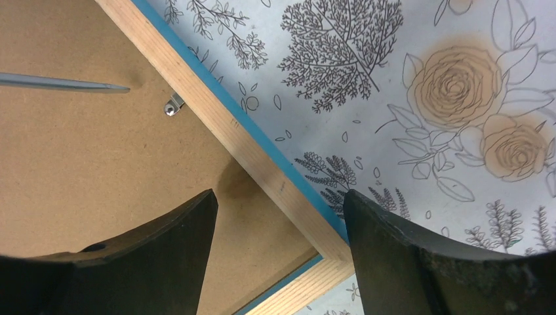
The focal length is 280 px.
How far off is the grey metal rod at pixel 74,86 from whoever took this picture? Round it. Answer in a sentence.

The depth is 13 cm.

